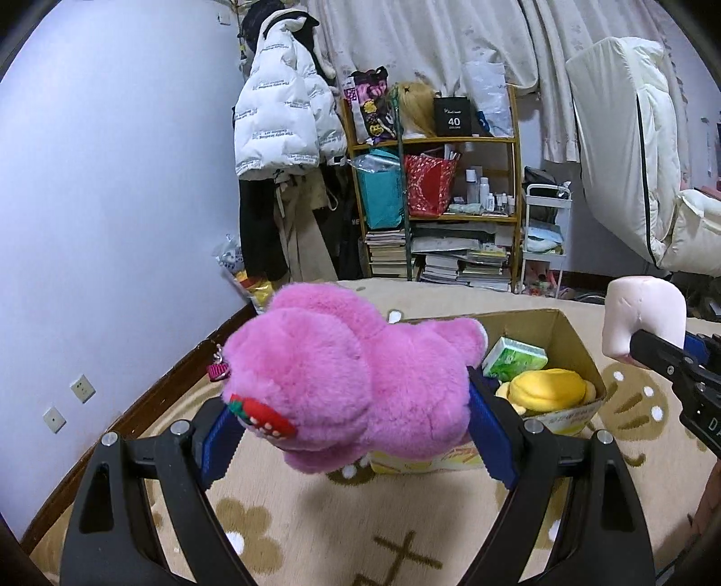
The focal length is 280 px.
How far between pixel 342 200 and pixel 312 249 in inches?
10.99

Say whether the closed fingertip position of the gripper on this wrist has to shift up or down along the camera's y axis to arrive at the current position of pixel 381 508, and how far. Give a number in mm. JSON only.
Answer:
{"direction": "down", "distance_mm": 191}

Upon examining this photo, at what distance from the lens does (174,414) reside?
14.58 inches

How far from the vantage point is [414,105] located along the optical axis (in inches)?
35.47

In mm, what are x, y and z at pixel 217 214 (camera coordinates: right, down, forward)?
(-644, -370, 1145)

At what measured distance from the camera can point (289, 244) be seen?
119.0cm

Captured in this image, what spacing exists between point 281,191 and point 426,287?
75.4 cm

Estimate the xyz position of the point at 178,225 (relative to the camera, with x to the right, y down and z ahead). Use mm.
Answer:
(-754, -293, 978)

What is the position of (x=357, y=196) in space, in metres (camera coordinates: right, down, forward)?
(0.005, -0.409, 1.113)

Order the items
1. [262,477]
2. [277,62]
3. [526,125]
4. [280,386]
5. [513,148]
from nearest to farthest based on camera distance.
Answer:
[280,386]
[262,477]
[277,62]
[513,148]
[526,125]

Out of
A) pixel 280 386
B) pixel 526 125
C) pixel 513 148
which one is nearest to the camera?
pixel 280 386

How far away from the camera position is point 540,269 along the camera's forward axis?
1153 mm

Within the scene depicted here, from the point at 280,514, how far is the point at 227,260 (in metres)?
1.09

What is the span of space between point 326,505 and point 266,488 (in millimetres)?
75

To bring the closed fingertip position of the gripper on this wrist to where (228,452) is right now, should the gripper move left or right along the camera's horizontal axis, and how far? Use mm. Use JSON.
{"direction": "left", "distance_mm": 41}

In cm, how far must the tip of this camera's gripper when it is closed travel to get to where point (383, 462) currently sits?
17.7

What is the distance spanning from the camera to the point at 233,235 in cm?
123.8

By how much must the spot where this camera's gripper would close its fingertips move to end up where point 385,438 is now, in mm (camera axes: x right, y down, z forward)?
(10, 13, -47)

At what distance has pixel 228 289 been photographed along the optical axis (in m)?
1.26

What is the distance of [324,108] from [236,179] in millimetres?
588

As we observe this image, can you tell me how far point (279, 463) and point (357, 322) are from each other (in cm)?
28.8

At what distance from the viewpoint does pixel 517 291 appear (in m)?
1.09

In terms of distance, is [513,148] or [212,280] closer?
[513,148]

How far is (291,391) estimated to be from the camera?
0.07 meters

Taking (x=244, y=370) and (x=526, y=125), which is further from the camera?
(x=526, y=125)

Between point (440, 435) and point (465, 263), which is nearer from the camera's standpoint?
point (440, 435)

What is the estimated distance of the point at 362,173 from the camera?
1.03 m
